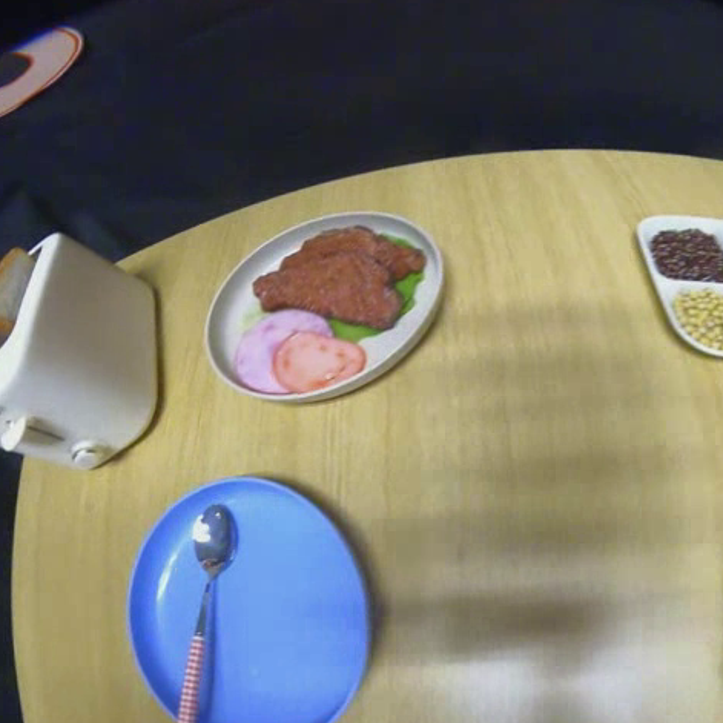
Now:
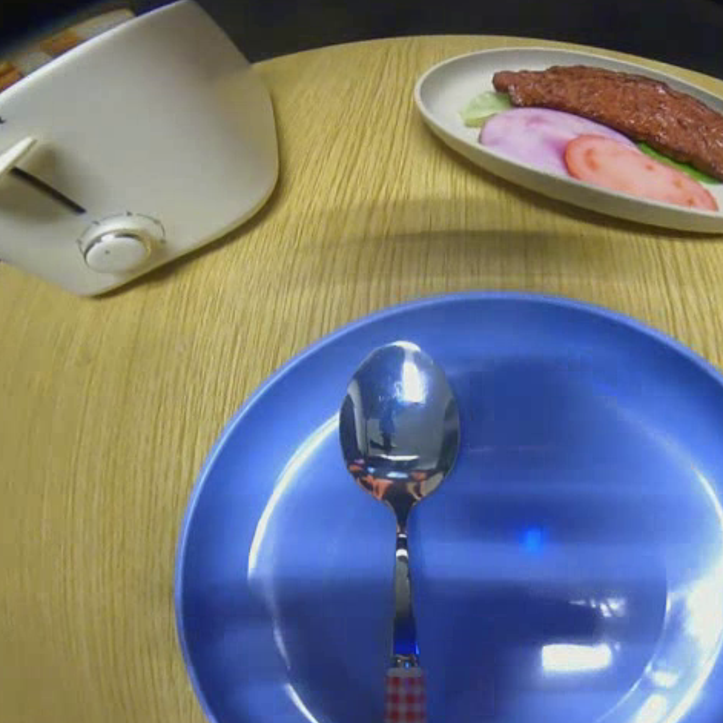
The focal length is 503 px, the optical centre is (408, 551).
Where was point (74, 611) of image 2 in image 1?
[91, 635]
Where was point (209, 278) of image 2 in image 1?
[137, 461]
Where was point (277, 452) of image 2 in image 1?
[157, 554]
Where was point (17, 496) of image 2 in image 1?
[62, 578]
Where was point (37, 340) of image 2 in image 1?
[63, 492]
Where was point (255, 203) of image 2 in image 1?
[145, 424]
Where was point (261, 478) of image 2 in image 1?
[153, 566]
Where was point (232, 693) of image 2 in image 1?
[144, 659]
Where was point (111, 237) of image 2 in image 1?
[82, 452]
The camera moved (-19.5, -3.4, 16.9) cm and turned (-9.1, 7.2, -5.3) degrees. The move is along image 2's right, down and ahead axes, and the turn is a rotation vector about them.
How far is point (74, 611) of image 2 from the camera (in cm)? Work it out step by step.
In image 1: (91, 635)
Lens distortion: too large to triangulate
Depth by eye ≈ 20.4 cm
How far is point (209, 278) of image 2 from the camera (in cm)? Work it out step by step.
In image 1: (137, 461)
Lens distortion: too large to triangulate
Depth by eye ≈ 18.4 cm
